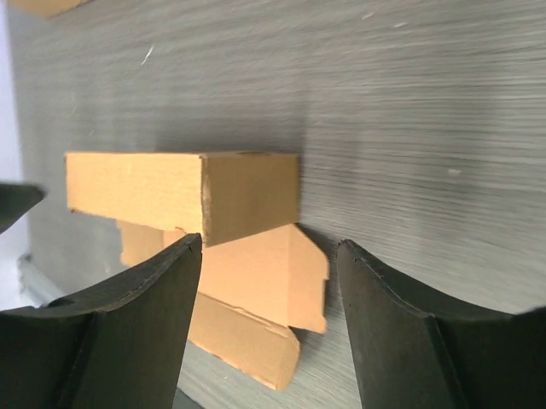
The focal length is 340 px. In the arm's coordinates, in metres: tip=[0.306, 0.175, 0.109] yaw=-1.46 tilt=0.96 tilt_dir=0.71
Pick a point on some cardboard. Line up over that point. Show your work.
Cardboard: at (226, 196)
Where the gripper would land: (359, 217)
Gap right in the image ~ -0.046 m
Gap up in the image ~ 0.016 m
Image right, in the arm's axes = (cos(yaw), sin(yaw)) = (cos(-1.46), sin(-1.46)) = (0.111, -0.994)
Image up, in the arm's axes = (-sin(yaw), cos(yaw)) = (0.994, 0.111)
Move = gap right * image right + gap up * image up = -0.046 * (0.111, -0.994) + 0.016 * (0.994, 0.111) = (0.011, 0.048) m
New position = tip + move = (0.306, 0.175) + (0.011, 0.048) = (0.317, 0.223) m
Distance to move = sqrt(0.011**2 + 0.048**2) = 0.049 m
Lined up already (within 0.02 m)? 0.049 >= 0.02, so no
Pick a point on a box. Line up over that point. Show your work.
Box: at (262, 279)
Where the gripper would land: (359, 217)
Gap right in the image ~ -0.084 m
Gap up in the image ~ -0.062 m
Image right, in the arm's axes = (cos(yaw), sin(yaw)) = (cos(-1.46), sin(-1.46)) = (0.111, -0.994)
Image up, in the arm's axes = (-sin(yaw), cos(yaw)) = (0.994, 0.111)
Move = gap right * image right + gap up * image up = -0.084 * (0.111, -0.994) + (-0.062) * (0.994, 0.111) = (-0.071, 0.077) m
New position = tip + move = (0.306, 0.175) + (-0.071, 0.077) = (0.235, 0.252) m
Distance to move = sqrt((-0.071)**2 + 0.077**2) = 0.105 m
Lined up already (within 0.02 m)? 0.105 >= 0.02, so no
